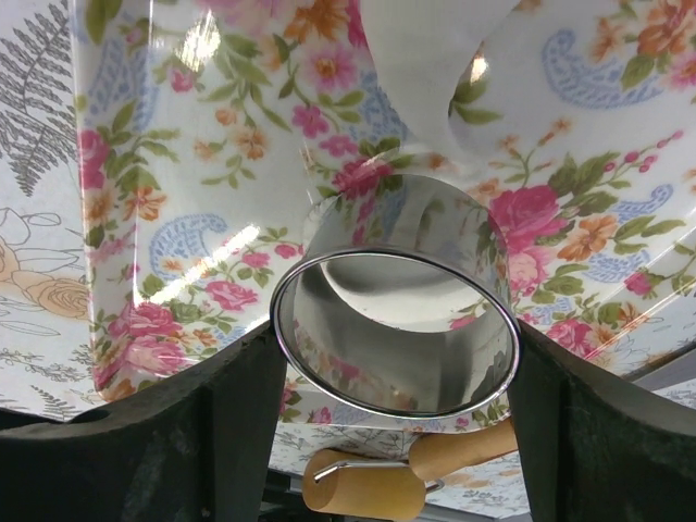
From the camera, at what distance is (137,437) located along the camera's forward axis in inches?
2.61

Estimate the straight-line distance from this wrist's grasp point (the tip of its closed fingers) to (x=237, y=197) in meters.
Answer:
0.063

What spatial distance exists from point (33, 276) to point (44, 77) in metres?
0.086

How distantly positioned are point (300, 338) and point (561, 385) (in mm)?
78

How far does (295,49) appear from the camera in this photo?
0.114 meters

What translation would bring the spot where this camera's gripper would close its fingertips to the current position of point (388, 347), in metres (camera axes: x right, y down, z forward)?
(0.000, 0.010, 0.016)

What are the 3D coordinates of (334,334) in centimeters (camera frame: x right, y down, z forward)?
(-0.4, 2.4, 15.7)

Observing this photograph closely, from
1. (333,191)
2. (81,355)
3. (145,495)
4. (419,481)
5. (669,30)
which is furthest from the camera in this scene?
(419,481)

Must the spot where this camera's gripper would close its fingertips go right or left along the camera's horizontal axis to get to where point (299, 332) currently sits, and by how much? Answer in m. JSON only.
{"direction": "left", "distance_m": 0.029}

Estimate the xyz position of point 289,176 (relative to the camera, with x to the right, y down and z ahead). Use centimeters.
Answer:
(-1.7, -2.5, 14.3)

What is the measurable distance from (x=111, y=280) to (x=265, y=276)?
51 mm

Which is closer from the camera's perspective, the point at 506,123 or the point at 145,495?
the point at 145,495

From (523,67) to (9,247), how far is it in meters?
0.172

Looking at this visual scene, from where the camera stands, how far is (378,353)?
0.162m

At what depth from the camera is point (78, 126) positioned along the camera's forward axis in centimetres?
11.4

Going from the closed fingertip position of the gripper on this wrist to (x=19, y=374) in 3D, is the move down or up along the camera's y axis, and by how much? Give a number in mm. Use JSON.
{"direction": "down", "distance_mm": 33}

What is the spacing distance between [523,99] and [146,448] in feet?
0.386

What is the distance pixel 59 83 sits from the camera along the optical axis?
0.405ft

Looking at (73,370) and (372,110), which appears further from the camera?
(73,370)

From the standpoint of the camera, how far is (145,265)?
17.4 cm

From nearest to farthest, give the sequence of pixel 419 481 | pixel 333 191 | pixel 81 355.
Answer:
1. pixel 333 191
2. pixel 81 355
3. pixel 419 481

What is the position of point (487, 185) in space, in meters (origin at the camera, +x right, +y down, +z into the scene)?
(0.045, -0.024, 0.147)

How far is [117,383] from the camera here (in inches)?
8.79

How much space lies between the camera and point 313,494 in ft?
1.084

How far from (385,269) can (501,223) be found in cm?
4.4

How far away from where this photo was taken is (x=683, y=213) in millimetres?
161

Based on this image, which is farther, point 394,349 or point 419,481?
point 419,481
